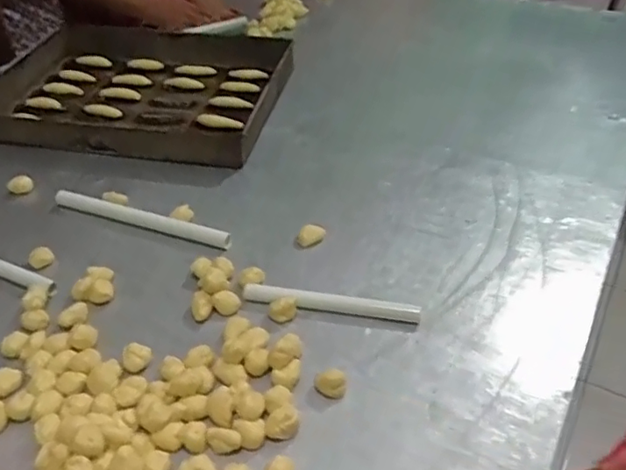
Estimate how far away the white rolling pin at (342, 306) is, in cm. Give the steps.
Edges: (243, 291), (420, 315)
Physical size ≈ 21.0 cm
Size in the image = √((420 − 243)² + (315 − 291)²) = 179 px
Focal length ≈ 580 px
Distance = focal length × physical size / size in the image = 580 × 21.0 / 179 = 68.0 cm
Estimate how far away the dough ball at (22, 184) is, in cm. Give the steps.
Edges: (6, 185), (34, 185)
Physical size ≈ 4.2 cm
Size in the image = 34 − 6 = 28 px
Distance = focal length × physical size / size in the image = 580 × 4.2 / 28 = 87.0 cm
